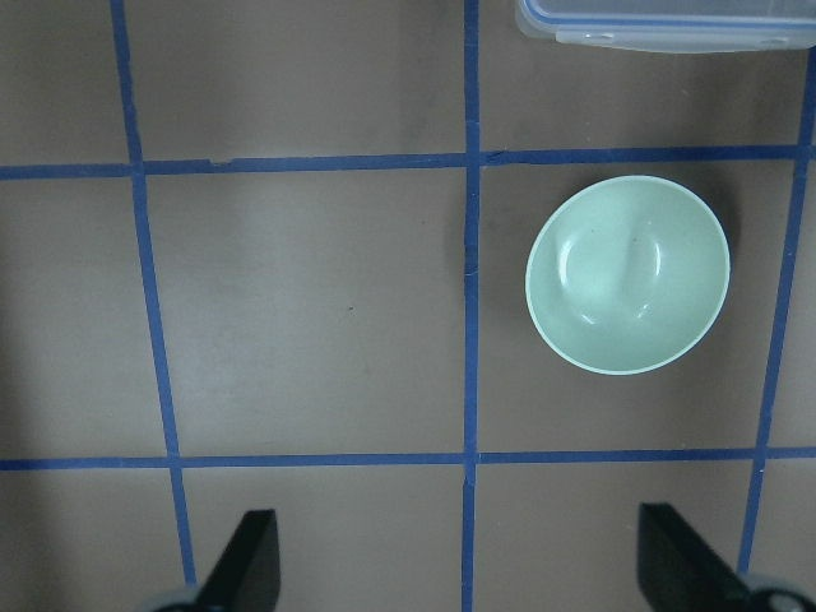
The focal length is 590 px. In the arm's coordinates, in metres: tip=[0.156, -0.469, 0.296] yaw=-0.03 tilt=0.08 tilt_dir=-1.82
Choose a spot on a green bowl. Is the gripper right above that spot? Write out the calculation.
Green bowl: pixel (630, 268)
Spot straight below the gripper: (433, 307)
Gap right in the image ≈ 0.147 m
Gap up in the image ≈ 0.027 m
Image right, in the arm's axes = (cos(yaw), sin(yaw)) = (cos(-0.03), sin(-0.03)) = (1.000, -0.030)
Image up, in the arm's axes = (-sin(yaw), cos(yaw)) = (0.030, 1.000)
Move = gap right × image right + gap up × image up = 0.147 × (1.000, -0.030) + 0.027 × (0.030, 1.000) = (0.148, 0.023) m
New position = tip + move = (0.156, -0.469) + (0.148, 0.023) = (0.304, -0.446) m
Distance to move = √(0.148² + 0.023²) = 0.150 m
Lined up (within 0.02 m)? 0.150 ≥ 0.02, so no
